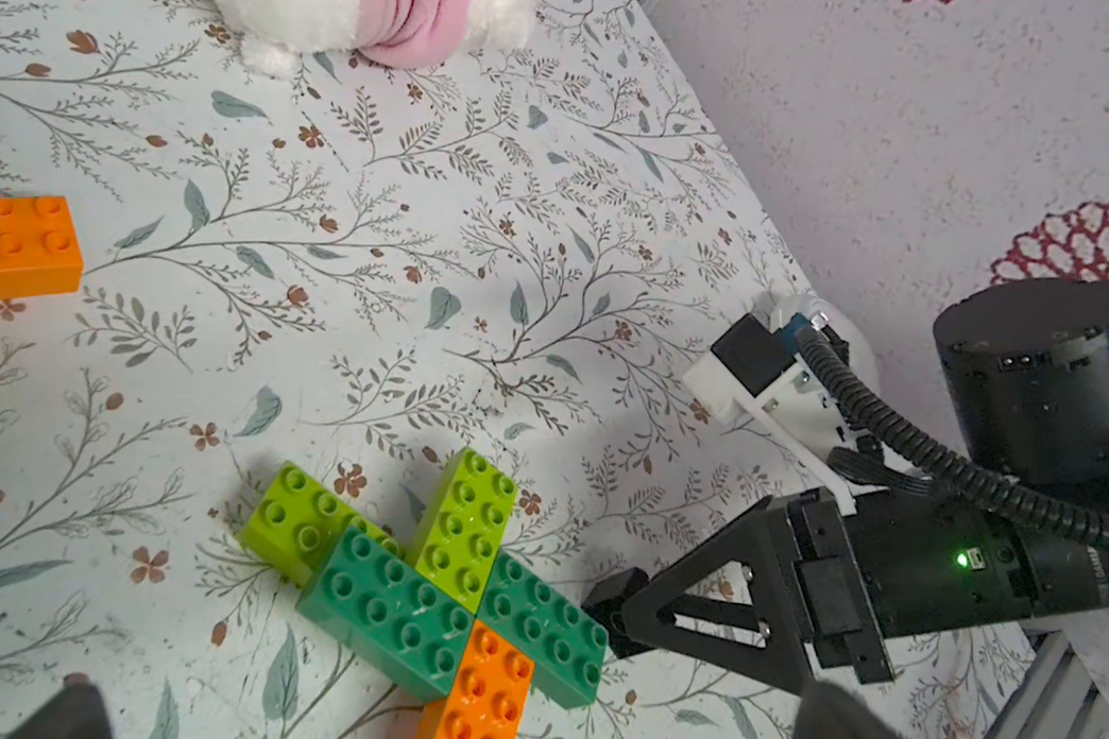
the lime green brick @ [464, 522] measured width: 37 millimeters
longest side of the lime green brick @ [464, 522]: 58 millimeters
estimated depth of the lime green brick @ [464, 522]: 309 millimeters
